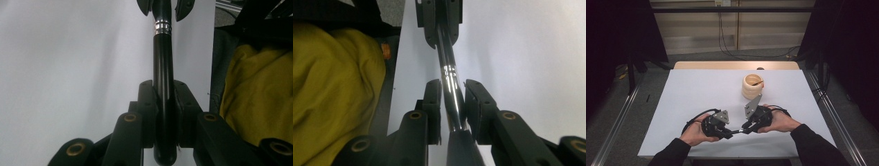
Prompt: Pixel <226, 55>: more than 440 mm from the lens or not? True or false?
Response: false

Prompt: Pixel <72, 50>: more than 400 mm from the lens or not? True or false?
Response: false

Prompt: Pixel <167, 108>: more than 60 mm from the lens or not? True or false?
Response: true

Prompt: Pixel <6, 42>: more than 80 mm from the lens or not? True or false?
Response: true

